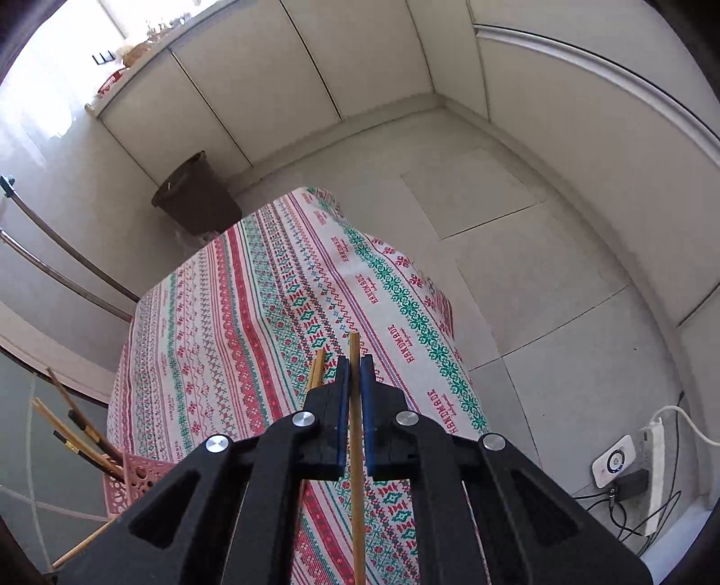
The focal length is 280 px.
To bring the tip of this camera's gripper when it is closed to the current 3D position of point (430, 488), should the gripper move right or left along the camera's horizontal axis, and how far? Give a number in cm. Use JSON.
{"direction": "right", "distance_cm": 1.6}

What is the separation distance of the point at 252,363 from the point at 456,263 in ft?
1.47

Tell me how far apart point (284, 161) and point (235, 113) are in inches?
11.86

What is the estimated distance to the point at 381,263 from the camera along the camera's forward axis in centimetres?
29.4

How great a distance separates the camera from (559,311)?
42.4cm

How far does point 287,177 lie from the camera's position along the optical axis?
3.293 ft

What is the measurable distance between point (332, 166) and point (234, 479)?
1.01 metres

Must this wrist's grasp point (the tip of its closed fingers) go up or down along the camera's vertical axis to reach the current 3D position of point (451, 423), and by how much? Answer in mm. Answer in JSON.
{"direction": "down", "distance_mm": 60}

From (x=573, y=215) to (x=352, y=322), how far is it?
62.6cm

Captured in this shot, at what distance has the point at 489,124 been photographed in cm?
66.8

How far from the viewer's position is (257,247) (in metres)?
0.37

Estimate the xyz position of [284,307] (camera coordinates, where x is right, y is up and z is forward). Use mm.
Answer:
(-77, -10, 295)

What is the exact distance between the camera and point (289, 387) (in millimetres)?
255

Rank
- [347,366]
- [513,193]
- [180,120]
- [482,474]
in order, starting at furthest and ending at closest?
[180,120]
[513,193]
[347,366]
[482,474]

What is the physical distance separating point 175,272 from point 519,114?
84.9 cm

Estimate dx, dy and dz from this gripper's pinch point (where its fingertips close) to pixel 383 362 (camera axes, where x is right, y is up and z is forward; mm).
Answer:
(23, -20, 107)

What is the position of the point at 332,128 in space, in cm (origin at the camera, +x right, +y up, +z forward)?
(-8.9, 66.3, 94.2)

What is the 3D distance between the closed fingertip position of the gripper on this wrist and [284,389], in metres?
0.15

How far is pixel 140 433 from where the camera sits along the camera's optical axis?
0.29 meters

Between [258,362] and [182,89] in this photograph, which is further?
[182,89]

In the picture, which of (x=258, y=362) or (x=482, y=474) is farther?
(x=258, y=362)

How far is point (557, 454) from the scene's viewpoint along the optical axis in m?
0.31

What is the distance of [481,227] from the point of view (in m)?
0.58

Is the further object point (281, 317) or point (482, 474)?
point (281, 317)

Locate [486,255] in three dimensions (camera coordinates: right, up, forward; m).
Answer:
(0.279, 0.089, 0.540)

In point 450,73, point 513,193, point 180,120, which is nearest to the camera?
point 513,193

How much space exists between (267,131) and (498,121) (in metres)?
0.81
